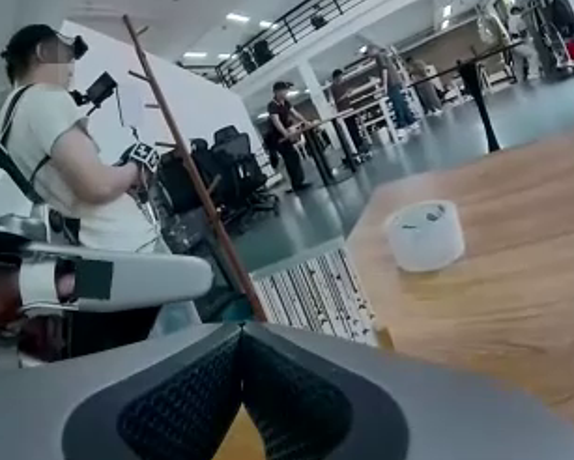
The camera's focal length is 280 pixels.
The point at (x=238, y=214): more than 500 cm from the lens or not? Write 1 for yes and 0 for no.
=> 0
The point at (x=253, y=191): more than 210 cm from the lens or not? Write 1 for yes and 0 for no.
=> 1
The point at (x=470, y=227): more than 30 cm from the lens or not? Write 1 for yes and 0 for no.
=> 1
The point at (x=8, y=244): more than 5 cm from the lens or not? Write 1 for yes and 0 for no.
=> 1
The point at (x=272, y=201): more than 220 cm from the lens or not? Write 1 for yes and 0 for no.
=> 1
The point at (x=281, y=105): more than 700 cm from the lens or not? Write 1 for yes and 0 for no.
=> 0
